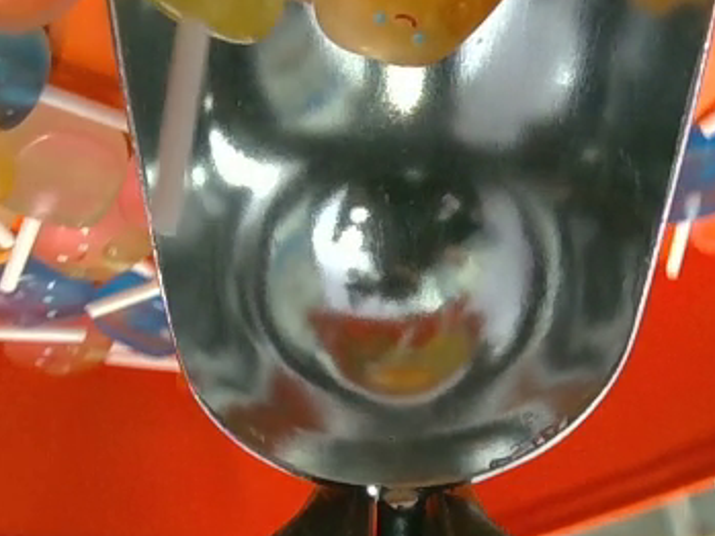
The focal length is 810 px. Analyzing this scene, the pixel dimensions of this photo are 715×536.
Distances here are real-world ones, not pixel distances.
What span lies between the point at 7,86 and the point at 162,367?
11.0 cm

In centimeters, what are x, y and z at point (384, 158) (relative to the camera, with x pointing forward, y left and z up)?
(9.8, -0.3, 1.3)

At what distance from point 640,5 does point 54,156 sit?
9.6 cm

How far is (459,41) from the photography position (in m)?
0.091

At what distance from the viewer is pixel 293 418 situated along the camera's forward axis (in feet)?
0.358

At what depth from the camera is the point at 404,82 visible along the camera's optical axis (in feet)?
0.309

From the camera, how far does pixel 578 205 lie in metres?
0.098

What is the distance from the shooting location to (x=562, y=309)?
0.337 feet

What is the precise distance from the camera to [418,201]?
9.9 cm

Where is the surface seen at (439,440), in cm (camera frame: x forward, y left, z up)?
(10.9, -1.1, -2.4)

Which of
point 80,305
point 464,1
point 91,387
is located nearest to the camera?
point 464,1

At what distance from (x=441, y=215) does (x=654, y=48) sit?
0.099 ft

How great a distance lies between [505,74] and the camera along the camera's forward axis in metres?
0.092

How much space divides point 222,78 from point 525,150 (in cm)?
3.5

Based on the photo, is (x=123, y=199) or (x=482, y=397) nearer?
(x=482, y=397)

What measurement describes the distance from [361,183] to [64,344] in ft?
0.357

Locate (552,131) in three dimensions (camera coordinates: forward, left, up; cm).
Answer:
(9.4, -2.3, 1.6)

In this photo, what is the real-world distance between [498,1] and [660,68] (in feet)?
0.061

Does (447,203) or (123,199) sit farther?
(123,199)

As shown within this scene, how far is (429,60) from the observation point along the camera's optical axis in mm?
93

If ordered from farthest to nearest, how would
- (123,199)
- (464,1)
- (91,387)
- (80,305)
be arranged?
(91,387), (80,305), (123,199), (464,1)

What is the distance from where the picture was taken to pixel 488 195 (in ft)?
0.325

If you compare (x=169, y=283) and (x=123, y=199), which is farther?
(x=123, y=199)
